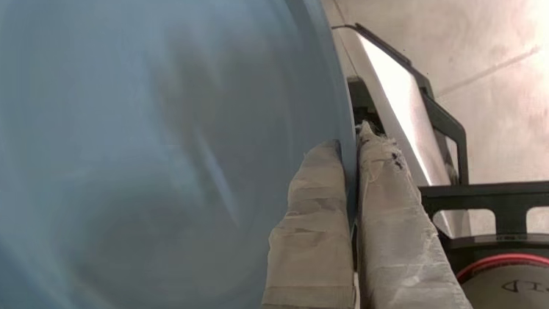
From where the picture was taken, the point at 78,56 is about 20.6 cm away.
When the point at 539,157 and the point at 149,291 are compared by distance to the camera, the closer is the point at 149,291.
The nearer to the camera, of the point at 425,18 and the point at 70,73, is the point at 70,73.
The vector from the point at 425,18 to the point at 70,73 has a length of 95.6 cm.
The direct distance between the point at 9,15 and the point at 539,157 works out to 105.7 cm.
